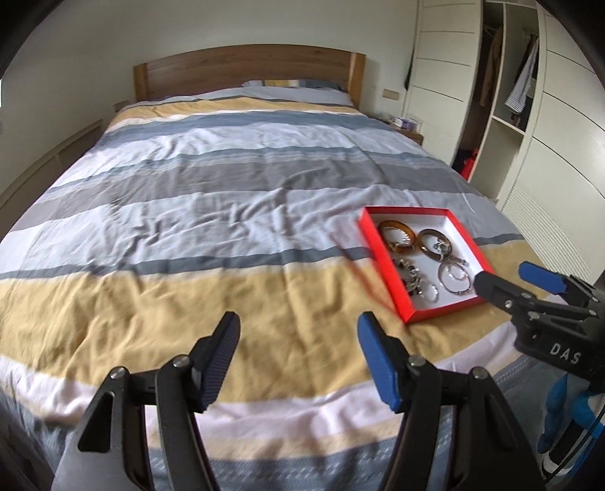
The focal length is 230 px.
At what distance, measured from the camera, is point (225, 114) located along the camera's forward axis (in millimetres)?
1010

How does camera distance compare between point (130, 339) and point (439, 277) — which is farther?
point (439, 277)

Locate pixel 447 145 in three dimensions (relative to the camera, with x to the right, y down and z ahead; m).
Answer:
(1.094, -0.805, 1.314)

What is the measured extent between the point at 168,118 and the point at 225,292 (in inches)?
51.08

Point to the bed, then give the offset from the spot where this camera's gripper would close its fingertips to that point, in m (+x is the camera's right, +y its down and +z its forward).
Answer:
(189, 227), offset (-0.185, -0.081, 0.230)

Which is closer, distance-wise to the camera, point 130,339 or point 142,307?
point 130,339

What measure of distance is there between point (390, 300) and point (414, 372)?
0.236 meters

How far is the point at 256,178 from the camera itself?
0.492 m

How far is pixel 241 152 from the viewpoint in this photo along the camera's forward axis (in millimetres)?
605

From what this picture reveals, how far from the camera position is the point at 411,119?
164.1 cm

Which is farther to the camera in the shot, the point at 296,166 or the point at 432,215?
the point at 296,166

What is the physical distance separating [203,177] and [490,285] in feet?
1.790

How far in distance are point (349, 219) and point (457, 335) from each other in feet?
0.874

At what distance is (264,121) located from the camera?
2.970ft

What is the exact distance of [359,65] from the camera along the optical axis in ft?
4.449

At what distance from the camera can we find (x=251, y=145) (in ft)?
2.156

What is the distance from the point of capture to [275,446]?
0.150 metres

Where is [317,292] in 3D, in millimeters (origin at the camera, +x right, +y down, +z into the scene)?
(23, 48, 293)
